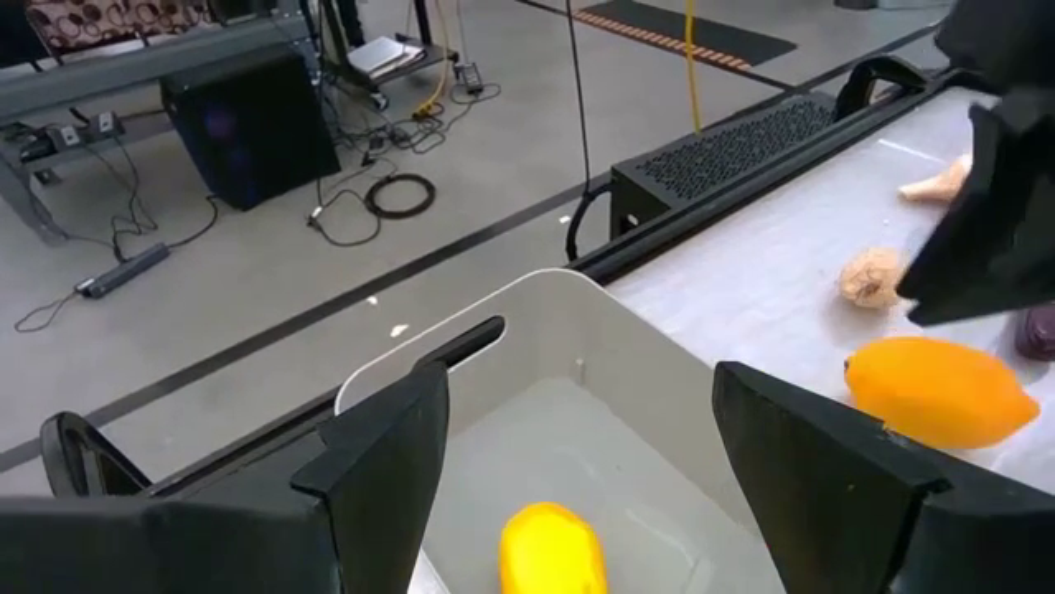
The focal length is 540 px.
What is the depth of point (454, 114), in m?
2.677
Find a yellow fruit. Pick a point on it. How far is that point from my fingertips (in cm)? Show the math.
Where the fingertips would meet: pixel (581, 396), depth ≈ 11.0 cm
Yellow fruit: pixel (551, 558), depth ≈ 21.9 cm
Ahead = object depth - fingertip depth = 21.9 - 11.0 = 10.9 cm
Right of the fingertips ≈ -0.2 cm
Down from the fingertips ≈ 8.6 cm
Straight-line distance = √(ahead² + right² + down²) = √(10.9² + (-0.2)² + 8.6²) = 13.9 cm
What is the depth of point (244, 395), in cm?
147.2
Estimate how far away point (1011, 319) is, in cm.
34.8
